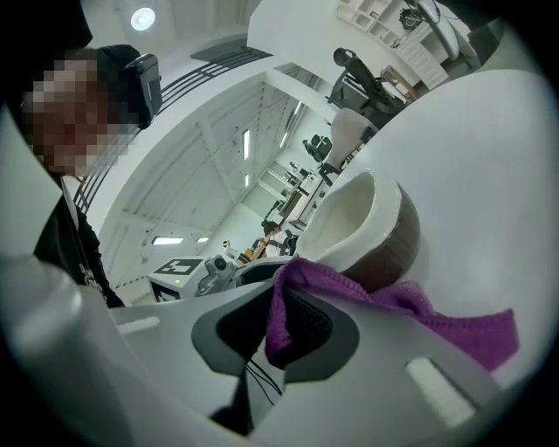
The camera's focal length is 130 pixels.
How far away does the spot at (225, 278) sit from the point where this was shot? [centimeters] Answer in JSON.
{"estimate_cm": 16.9}
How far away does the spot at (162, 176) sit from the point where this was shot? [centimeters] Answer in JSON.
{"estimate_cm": 179.3}
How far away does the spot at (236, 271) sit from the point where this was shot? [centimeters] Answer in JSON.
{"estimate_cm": 19.0}
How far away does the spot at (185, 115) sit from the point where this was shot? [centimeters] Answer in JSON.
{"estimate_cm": 134.0}
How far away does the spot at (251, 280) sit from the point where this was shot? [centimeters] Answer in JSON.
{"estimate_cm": 18.1}
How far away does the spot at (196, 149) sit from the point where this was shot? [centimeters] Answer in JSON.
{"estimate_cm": 220.6}
